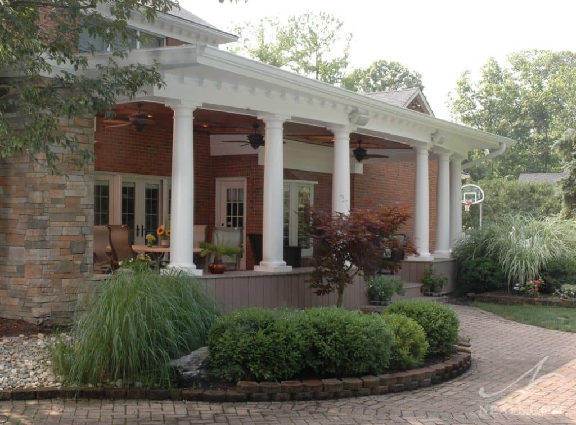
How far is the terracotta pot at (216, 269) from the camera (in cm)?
984.4
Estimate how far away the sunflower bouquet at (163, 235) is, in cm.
1153.9
